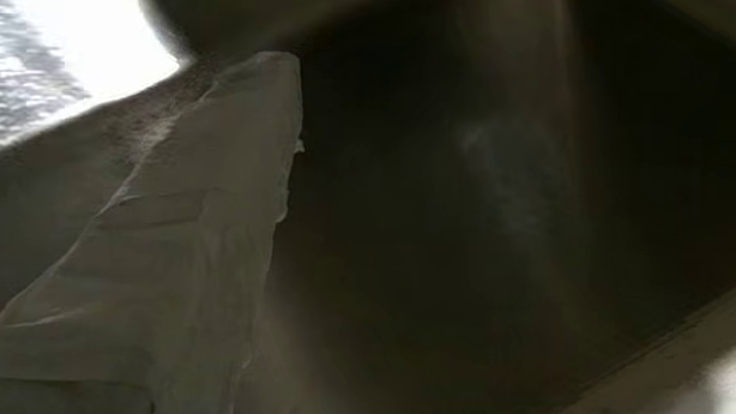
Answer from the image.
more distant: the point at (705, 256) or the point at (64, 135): point at (64, 135)
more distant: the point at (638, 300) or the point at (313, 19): point at (313, 19)
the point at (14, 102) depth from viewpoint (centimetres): 31.4
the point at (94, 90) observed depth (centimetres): 32.3
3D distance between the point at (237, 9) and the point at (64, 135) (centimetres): 8.4
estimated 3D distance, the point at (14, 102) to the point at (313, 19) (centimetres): 12.1
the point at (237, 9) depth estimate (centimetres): 33.1
